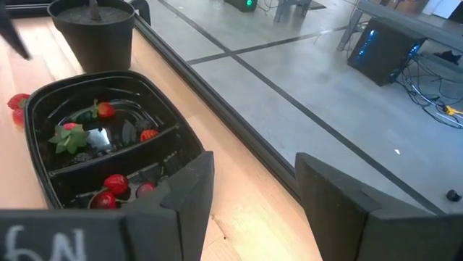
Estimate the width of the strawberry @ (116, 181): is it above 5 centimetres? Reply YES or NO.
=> NO
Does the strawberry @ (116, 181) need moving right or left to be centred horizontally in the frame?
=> right
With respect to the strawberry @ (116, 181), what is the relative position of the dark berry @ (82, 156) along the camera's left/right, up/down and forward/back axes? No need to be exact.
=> 5 centimetres left, 2 centimetres up, 2 centimetres forward
